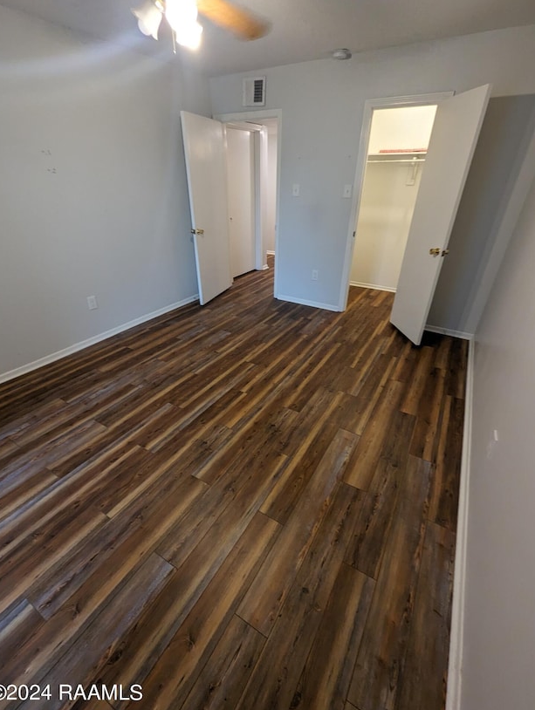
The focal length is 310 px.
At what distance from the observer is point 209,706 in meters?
0.95

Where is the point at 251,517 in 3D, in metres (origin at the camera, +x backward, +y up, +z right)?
(-1.48, -0.78, -0.08)

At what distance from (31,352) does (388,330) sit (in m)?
3.42

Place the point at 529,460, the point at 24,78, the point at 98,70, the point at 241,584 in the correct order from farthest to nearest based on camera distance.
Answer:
the point at 98,70, the point at 24,78, the point at 241,584, the point at 529,460

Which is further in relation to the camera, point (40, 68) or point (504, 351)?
point (40, 68)

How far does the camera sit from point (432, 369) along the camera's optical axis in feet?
8.73

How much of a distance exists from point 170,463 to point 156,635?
0.79m

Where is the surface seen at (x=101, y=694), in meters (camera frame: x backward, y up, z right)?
(-0.97, -1.07, -0.52)

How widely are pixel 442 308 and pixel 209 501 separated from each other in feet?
9.69

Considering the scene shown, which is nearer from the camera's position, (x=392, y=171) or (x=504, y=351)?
(x=504, y=351)

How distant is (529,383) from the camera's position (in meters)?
1.15

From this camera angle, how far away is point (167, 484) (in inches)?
65.0

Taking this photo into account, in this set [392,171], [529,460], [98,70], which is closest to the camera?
[529,460]

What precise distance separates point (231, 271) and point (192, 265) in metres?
1.01

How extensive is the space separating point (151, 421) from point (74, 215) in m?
1.94

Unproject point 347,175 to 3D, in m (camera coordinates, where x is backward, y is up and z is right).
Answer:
(-3.20, 1.86, 0.83)

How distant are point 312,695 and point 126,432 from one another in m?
1.58

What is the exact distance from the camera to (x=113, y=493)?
1.60 meters

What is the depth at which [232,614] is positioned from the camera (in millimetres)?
1148

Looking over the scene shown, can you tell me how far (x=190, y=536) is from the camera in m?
1.40

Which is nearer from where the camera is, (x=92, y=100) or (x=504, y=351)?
(x=504, y=351)

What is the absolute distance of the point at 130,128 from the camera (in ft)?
9.44

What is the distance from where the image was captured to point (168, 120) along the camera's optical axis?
3190mm
